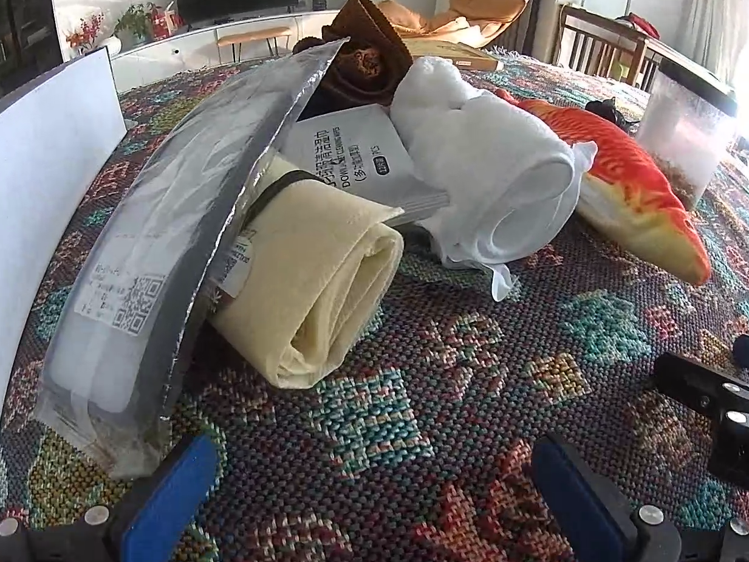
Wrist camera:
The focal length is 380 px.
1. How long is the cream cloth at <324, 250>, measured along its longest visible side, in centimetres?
6.2
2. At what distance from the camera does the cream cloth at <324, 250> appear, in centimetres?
10.6
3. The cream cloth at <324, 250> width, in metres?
0.043
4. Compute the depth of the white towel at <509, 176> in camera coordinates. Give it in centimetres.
12.8
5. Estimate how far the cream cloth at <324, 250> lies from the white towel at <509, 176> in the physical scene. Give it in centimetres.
7.8
